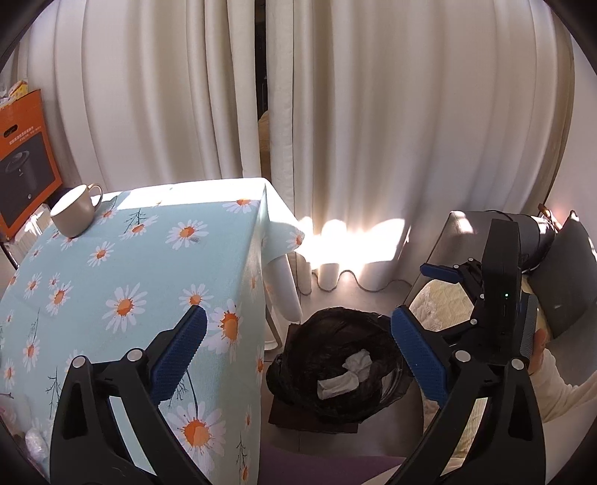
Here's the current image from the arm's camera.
Does the spot at pixel (x=425, y=372) lie beyond 0.03 metres of the camera?
Options: No | Yes
Yes
Which one is farther, camera-wise: the spot at pixel (x=161, y=152) or the spot at pixel (x=260, y=248)?
Options: the spot at pixel (x=161, y=152) | the spot at pixel (x=260, y=248)
the spot at pixel (x=161, y=152)
If you measured straight from the spot at pixel (x=357, y=175) to the spot at pixel (x=161, y=152) with a ruler, what would you get?
Options: 1.096 metres | 0.680 metres
0.680 metres
Check: the spot at pixel (x=168, y=279) nearer than 0.1 metres to camera?
Options: No | Yes
No
